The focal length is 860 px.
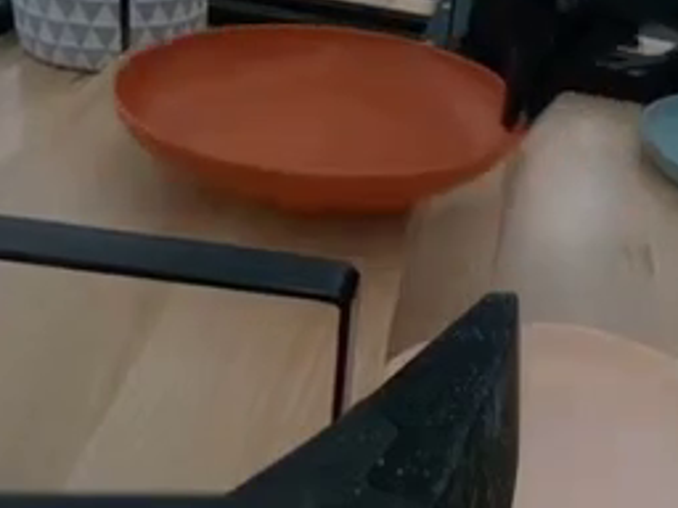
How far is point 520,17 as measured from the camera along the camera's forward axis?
1.301ft

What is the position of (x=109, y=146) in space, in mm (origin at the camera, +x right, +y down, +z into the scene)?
(-135, -67, 565)

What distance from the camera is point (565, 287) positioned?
0.477 m

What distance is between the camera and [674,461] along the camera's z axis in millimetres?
368

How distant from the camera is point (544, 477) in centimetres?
35.7

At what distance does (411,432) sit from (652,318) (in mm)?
419

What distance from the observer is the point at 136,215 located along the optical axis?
0.497 meters

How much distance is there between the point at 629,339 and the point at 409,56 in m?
0.231

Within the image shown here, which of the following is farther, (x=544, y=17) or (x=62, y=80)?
(x=62, y=80)

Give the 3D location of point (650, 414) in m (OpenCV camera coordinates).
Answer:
(0.147, 0.077, 0.392)

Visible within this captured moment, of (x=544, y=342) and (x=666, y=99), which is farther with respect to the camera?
(x=666, y=99)

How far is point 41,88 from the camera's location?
641mm

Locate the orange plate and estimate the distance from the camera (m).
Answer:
(321, 117), 0.532 m

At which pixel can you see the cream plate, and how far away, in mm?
(597, 498), 350 mm

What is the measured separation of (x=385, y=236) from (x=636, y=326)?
145 mm

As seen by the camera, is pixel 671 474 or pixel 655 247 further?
pixel 655 247

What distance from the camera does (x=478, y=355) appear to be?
0.279 ft

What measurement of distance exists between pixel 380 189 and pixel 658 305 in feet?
0.583

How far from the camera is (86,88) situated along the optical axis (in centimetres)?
64.1
